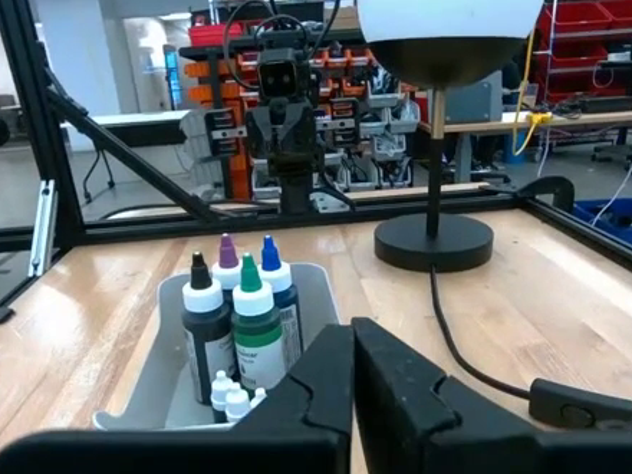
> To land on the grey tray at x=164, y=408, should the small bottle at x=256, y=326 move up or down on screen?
down
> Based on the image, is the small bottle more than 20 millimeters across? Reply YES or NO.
YES
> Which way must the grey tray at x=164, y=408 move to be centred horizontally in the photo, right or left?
right
